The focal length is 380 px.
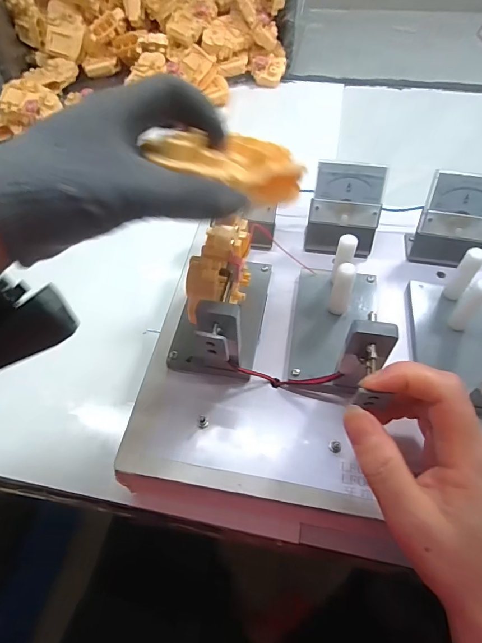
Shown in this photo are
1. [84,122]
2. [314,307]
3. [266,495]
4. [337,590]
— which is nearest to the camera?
[84,122]

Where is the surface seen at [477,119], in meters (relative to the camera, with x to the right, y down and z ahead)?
(0.415, -0.353, 0.665)

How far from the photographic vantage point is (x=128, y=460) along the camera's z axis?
270 mm

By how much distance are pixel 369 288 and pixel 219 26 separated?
64.1cm

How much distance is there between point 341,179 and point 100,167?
24.4cm

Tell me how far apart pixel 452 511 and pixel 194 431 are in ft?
0.552

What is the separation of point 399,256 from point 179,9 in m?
0.657

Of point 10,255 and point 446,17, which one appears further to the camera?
point 446,17

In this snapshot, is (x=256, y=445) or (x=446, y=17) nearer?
(x=256, y=445)

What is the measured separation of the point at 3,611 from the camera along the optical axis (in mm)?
795

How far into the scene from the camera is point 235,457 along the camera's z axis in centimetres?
27.1

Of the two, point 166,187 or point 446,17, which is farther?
point 446,17

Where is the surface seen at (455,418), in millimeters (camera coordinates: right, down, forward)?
(107, 48, 189)

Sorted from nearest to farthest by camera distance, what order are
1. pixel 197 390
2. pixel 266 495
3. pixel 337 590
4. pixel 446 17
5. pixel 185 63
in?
pixel 266 495, pixel 197 390, pixel 337 590, pixel 185 63, pixel 446 17

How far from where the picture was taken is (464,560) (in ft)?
0.600

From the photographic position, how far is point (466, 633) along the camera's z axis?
19.8 centimetres

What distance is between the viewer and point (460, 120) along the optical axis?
2.182 feet

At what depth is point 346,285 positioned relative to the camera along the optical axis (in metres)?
0.304

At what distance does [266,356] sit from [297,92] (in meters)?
0.628

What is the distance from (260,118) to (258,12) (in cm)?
18.8

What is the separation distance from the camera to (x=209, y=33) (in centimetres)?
68.5

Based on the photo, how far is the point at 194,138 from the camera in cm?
21.1

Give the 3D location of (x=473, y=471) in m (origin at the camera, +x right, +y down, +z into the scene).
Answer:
(0.114, 0.074, 0.187)
